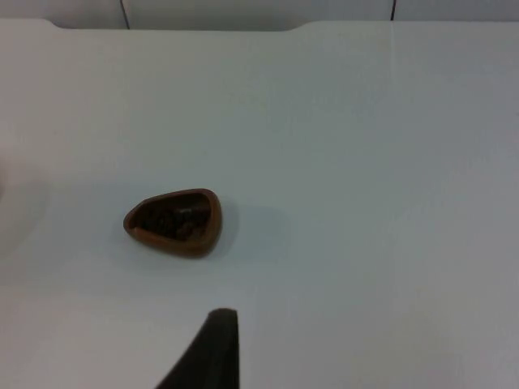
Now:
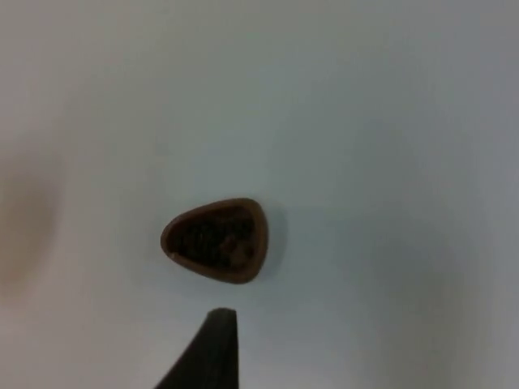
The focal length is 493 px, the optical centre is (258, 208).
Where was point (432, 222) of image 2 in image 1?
[365, 217]
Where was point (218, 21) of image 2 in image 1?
[194, 80]
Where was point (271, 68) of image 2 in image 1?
[235, 111]
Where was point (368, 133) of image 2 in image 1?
[312, 155]
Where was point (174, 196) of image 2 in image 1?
[141, 193]
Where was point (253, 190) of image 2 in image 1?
[212, 191]
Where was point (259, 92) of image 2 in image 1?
[223, 126]
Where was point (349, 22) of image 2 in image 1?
[299, 86]
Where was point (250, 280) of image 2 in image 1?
[204, 257]
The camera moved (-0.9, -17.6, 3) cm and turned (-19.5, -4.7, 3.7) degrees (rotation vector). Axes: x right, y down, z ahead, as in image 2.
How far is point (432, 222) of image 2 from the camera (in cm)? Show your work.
Same point in image 1: (365, 217)
Lens distortion: small
Without the rotation = (365, 217) rotated by (19.5, 4.7, -3.7) degrees = (411, 33)
Parallax in y = 33 - 222 = -189 px
Pixels from centre = 33 - 208 = -175 px
Depth = (focal length * move down - pixels from centre * move ahead) / parallax = (493 * (-17.6) - (-175) * 3) / (-189) = (-8676.8 - (-525)) / (-189) = -8151.8 / (-189) = 43.1 cm
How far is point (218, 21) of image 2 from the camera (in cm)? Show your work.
Same point in image 1: (194, 80)
Lens distortion: small
Without the rotation = (194, 80) rotated by (19.5, 4.7, -3.7) degrees = (213, -119)
Parallax in y = -119 - 21 = -140 px
Pixels from centre = -119 - 208 = -327 px
Depth = (focal length * move down - pixels from centre * move ahead) / parallax = (493 * (-17.6) - (-327) * 3) / (-140) = (-8676.8 - (-981)) / (-140) = -7695.8 / (-140) = 55.0 cm
